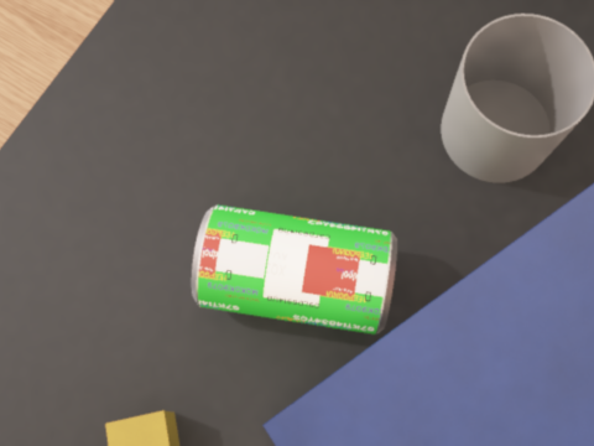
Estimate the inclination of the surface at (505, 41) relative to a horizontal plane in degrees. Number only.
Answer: 89
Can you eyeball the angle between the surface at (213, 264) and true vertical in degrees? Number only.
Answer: 70
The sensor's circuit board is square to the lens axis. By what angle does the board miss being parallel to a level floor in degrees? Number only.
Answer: 16
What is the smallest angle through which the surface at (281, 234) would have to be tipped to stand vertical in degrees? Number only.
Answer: 65
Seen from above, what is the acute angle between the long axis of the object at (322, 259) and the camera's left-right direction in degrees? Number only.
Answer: 9
